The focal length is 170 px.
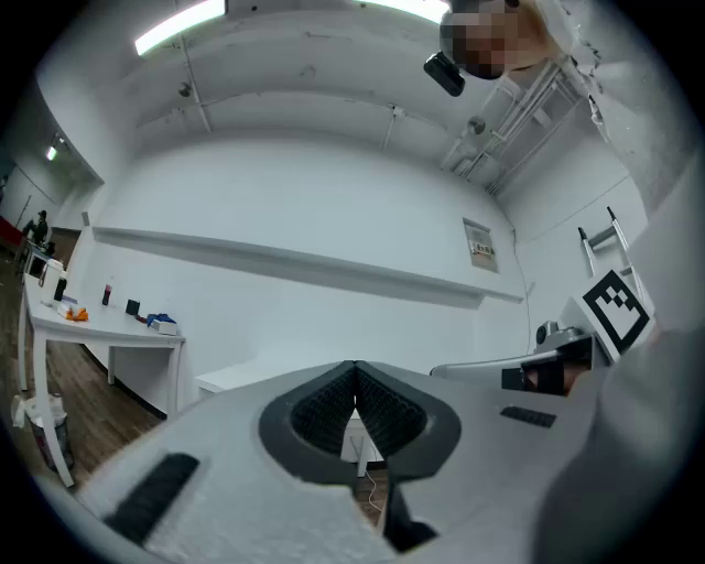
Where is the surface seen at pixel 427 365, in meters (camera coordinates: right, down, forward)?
(0.576, 0.664, 1.138)

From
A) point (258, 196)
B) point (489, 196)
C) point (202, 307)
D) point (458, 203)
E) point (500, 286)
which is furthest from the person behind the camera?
point (489, 196)

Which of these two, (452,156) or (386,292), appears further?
(452,156)

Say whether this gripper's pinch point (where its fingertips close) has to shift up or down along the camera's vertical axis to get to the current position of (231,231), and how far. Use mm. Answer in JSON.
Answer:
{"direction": "up", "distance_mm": 395}

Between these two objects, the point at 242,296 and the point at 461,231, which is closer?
the point at 242,296

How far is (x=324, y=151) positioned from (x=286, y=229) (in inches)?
42.36

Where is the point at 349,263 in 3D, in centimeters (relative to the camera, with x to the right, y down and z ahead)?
(-2.5, -10.9, 115.3)

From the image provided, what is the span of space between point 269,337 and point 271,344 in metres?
0.046

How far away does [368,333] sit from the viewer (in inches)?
44.88

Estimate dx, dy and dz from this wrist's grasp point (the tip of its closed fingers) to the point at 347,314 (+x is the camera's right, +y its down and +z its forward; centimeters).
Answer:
(-4.8, 19.4, 104.4)

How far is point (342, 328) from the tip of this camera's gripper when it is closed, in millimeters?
1050

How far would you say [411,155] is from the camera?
5.830ft

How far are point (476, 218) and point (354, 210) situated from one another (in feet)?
4.855

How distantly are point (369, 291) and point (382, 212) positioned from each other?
2.197ft

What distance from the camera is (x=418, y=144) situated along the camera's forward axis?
5.502ft

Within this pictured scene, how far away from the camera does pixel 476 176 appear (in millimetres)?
1834

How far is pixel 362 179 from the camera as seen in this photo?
56.00 inches

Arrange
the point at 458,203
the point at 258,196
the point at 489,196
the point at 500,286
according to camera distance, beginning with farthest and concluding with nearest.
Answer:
1. the point at 489,196
2. the point at 458,203
3. the point at 500,286
4. the point at 258,196

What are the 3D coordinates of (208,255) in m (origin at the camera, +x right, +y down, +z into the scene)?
(-1.157, -0.196, 1.079)

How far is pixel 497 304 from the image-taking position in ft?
4.720

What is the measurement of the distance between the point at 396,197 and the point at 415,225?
0.329 meters

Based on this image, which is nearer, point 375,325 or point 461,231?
point 375,325

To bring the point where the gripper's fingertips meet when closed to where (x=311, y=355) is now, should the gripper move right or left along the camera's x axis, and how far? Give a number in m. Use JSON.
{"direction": "left", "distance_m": 0.285}

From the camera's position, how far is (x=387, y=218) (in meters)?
1.305

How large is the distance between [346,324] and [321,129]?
2.235 m

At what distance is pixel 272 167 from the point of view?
1.282 meters

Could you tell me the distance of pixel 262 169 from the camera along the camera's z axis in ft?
4.133
